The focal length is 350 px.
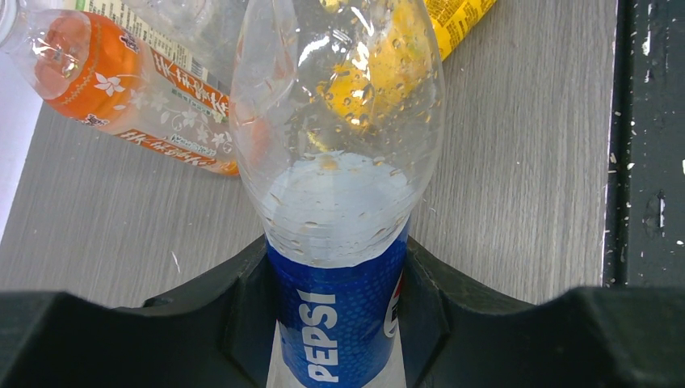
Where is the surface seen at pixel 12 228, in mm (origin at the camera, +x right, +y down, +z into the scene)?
(-459, 47, 481)

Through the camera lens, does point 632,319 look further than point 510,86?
No

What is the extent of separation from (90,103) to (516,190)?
28.9 cm

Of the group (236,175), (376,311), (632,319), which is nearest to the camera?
(632,319)

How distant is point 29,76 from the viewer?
19.3 centimetres

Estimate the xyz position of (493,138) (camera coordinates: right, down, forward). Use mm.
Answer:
(119, -44, 275)

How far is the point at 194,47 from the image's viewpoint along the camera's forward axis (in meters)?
0.268

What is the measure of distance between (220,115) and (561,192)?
0.899ft

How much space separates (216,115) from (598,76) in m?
0.297

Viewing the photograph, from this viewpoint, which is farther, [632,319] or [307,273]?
[307,273]

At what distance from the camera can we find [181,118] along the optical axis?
0.254 m

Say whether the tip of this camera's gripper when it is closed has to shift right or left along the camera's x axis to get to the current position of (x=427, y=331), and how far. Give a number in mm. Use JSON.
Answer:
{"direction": "right", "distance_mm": 23}

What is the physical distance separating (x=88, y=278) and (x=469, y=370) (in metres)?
0.479

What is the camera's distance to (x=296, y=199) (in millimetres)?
81

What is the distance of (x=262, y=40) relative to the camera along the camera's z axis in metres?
0.080

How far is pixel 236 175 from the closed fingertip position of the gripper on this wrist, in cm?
23.7

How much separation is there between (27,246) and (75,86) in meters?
0.405

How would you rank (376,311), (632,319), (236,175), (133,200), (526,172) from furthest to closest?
(133,200)
(236,175)
(526,172)
(376,311)
(632,319)

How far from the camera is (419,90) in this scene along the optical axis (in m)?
0.080

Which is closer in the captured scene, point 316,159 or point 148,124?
point 316,159

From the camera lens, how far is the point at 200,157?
289 mm

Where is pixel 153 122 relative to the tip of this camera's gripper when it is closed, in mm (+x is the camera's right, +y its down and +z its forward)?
(-125, -68, 87)

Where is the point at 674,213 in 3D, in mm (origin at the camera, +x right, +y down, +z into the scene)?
(215, 12, 224)

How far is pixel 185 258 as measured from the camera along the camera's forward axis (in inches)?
14.26

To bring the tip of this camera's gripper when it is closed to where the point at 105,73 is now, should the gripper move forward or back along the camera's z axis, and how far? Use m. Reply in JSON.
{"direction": "forward", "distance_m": 0.048}

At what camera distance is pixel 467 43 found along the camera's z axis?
11.69 inches

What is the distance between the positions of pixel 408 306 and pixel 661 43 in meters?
0.285
